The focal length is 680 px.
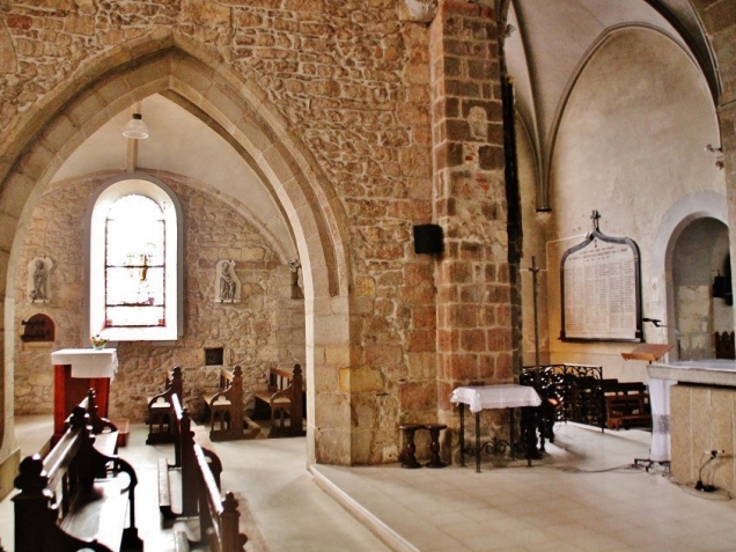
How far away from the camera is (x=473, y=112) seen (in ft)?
20.3

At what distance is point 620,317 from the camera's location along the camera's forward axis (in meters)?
10.0

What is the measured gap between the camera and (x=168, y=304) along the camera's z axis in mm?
10177

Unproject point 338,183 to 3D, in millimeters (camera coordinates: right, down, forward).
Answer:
(-262, -823, 6060)

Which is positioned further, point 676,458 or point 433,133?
point 433,133

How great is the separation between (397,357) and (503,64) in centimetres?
294

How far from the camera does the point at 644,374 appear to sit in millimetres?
9342

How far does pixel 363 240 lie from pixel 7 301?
2932 millimetres

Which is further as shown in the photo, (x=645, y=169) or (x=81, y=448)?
(x=645, y=169)

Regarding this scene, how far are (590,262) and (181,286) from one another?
632 cm

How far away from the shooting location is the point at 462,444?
18.9 ft

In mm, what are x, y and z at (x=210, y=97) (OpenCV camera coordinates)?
(-1369, -1546, 5934)

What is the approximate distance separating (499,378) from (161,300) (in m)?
6.03

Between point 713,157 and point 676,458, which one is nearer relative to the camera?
point 676,458

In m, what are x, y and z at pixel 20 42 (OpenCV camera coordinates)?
(-2.72, -1.83, 5.38)

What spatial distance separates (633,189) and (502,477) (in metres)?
5.94

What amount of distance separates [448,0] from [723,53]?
10.3ft

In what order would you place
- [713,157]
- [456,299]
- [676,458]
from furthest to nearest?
[713,157] → [456,299] → [676,458]

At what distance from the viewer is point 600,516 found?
4.10 m

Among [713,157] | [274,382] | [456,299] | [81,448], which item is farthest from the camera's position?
[274,382]

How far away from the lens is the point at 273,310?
10.4 meters

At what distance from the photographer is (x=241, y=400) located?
25.8 feet

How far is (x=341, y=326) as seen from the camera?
6.00m
